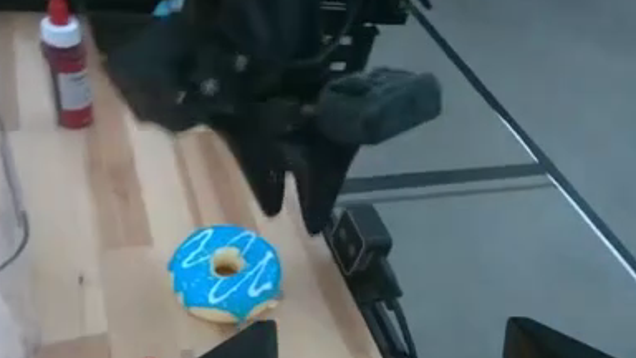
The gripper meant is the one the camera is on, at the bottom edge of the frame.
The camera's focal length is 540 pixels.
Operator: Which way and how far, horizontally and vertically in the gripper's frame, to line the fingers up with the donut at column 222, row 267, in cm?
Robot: Left: 10.8cm, down: 9.8cm.
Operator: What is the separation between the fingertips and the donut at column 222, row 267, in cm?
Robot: 32.0cm.
